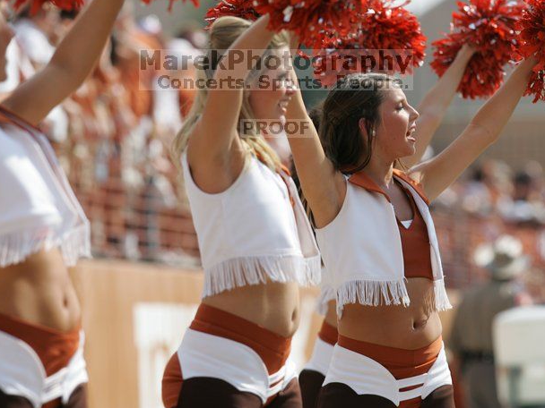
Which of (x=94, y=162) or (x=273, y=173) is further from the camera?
(x=94, y=162)

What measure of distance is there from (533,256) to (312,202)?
2191cm

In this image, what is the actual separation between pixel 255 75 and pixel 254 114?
26cm

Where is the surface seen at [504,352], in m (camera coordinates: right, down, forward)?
(1.80, 1.16, 16.29)

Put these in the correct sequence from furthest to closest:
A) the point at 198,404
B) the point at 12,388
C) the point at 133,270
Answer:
1. the point at 133,270
2. the point at 198,404
3. the point at 12,388

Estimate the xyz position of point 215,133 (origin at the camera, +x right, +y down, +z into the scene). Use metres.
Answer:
(-0.16, -0.19, 5.79)

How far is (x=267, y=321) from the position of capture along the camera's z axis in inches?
242

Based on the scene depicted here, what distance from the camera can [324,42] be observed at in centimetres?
581

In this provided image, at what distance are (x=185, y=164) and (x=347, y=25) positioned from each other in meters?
1.11

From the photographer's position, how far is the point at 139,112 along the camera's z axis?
15533mm

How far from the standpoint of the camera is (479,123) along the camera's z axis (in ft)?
23.2

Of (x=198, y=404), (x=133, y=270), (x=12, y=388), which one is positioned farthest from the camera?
(x=133, y=270)

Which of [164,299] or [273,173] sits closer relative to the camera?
[273,173]

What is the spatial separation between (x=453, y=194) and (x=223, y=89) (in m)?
21.6

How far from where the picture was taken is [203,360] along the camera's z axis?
607cm

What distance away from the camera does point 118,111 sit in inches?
578

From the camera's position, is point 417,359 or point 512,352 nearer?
point 417,359

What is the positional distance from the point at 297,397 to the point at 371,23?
140 centimetres

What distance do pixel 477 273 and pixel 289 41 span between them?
20396 mm

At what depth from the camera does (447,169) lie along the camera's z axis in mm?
6976

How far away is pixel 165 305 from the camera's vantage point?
14.5m

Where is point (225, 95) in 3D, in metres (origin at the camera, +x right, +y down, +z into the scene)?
(-0.13, -0.29, 5.57)

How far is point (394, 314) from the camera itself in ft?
20.3
